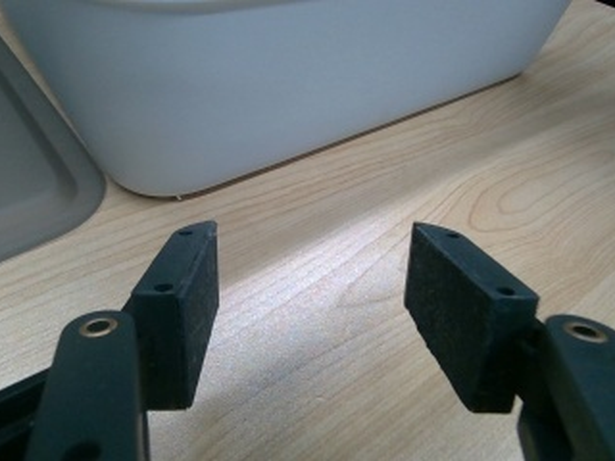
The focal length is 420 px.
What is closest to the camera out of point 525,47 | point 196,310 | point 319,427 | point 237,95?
point 196,310

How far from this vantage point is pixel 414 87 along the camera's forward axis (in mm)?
216

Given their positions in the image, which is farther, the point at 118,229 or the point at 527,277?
the point at 527,277

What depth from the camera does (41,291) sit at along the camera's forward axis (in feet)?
0.422

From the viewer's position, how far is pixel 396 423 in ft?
0.401

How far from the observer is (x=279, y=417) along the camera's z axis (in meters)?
0.117

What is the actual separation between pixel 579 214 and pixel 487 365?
16.6 centimetres

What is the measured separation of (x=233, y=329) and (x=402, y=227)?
85 mm

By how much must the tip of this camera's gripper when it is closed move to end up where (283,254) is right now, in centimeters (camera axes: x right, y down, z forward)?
(-0.9, 0.1, 4.4)

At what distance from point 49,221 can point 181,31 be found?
8.7 cm

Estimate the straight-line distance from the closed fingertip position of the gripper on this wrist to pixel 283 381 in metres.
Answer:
0.040

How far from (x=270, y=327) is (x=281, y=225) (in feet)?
0.150

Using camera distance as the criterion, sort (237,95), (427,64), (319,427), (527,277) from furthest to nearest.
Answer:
(427,64)
(527,277)
(237,95)
(319,427)

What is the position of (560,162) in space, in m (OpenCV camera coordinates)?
(0.134, -0.036, 0.233)

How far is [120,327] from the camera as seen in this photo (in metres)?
0.064

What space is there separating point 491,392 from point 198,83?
4.47 inches

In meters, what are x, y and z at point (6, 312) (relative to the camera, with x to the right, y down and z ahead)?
(-0.094, 0.026, 0.122)

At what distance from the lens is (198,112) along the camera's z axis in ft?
0.450

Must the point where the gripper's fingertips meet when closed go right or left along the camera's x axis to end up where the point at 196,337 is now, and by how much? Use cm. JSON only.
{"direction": "left", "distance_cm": 2.2}

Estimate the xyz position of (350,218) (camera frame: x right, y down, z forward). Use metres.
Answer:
(0.018, -0.005, 0.177)

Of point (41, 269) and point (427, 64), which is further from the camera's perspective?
point (427, 64)

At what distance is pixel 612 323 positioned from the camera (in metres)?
0.163

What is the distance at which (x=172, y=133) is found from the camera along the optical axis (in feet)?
0.453

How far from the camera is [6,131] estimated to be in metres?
0.174

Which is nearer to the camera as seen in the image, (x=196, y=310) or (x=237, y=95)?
(x=196, y=310)

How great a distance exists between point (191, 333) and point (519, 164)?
20.7cm

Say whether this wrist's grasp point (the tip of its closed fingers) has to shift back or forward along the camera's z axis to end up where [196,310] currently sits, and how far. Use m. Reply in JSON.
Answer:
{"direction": "back", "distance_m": 0.034}
